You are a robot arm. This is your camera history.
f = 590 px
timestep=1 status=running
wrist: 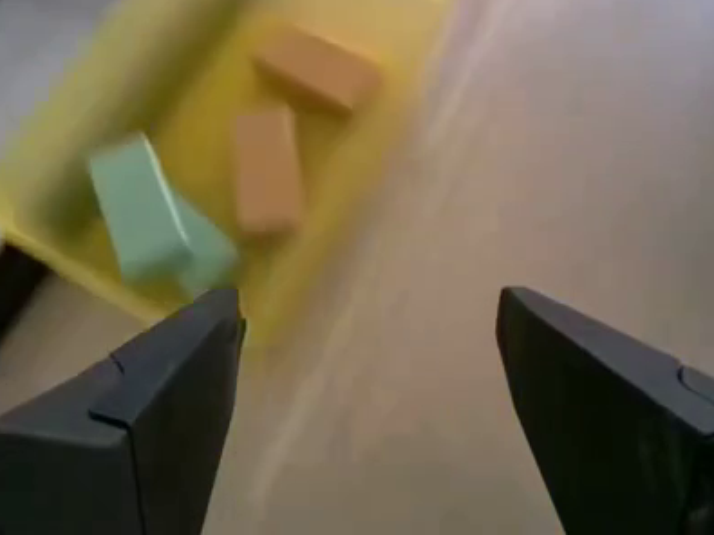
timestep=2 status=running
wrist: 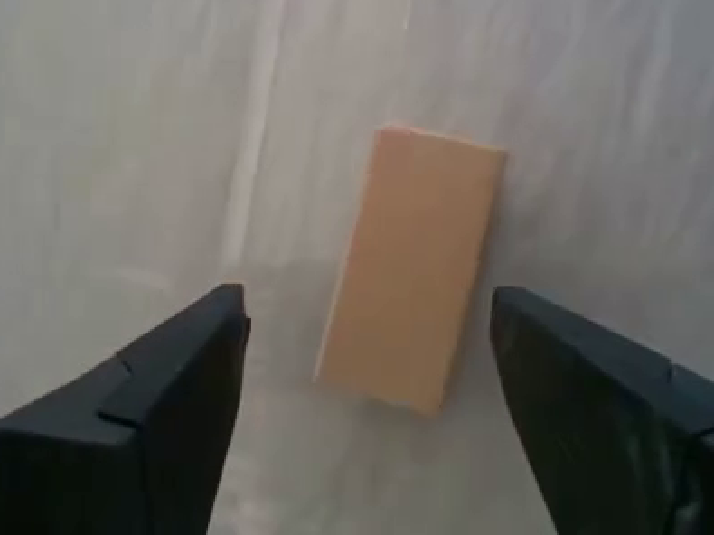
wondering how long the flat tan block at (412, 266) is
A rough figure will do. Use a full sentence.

The real-world length of the flat tan block at (412, 266) comes to approximately 59 mm.

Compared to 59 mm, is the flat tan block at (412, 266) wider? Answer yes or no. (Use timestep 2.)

no

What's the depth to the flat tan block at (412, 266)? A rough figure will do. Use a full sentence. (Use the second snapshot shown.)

Looking through the camera, the flat tan block at (412, 266) is about 130 mm away.

